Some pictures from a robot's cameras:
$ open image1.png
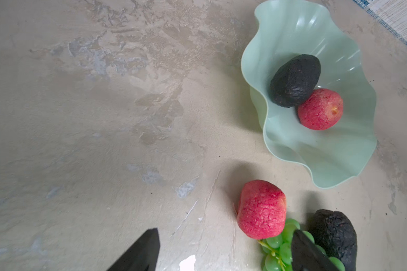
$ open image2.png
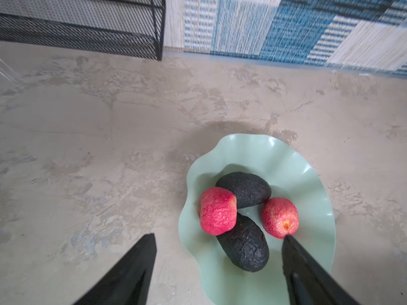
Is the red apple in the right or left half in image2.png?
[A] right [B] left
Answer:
A
